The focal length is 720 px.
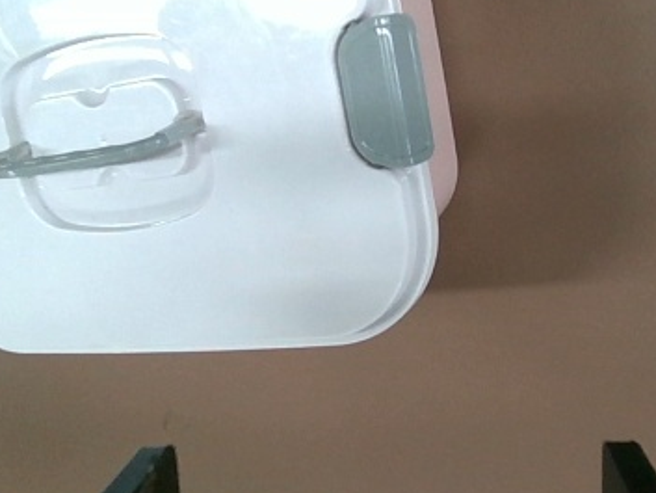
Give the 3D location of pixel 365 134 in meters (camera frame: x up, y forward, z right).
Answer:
(0.049, 0.316, 0.017)

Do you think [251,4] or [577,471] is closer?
[251,4]

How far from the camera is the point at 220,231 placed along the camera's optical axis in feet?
1.208

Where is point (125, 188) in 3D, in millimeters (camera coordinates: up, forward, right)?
(30, 384, -102)

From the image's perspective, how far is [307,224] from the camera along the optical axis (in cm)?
34.5

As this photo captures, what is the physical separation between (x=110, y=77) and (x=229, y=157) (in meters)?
0.075

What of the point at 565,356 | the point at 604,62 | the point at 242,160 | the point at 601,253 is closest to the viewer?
the point at 242,160

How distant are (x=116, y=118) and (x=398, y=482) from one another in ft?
1.127

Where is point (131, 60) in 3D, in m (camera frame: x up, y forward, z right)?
(0.091, 0.361, -0.094)

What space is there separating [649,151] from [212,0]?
260mm

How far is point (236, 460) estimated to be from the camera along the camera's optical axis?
2.033 feet

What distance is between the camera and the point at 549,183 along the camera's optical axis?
1.436 feet

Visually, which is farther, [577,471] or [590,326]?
[577,471]

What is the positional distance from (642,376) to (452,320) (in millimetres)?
130

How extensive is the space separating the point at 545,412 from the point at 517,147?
0.604 feet

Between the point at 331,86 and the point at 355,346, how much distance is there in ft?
0.863

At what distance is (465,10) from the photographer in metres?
0.428

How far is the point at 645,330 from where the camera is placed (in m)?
0.438

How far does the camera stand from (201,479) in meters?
0.643

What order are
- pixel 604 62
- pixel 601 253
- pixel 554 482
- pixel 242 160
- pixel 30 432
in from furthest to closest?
pixel 30 432, pixel 554 482, pixel 601 253, pixel 604 62, pixel 242 160

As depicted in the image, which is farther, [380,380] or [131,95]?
[380,380]

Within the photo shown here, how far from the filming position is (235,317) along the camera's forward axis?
0.381 metres

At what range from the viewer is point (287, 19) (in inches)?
12.50
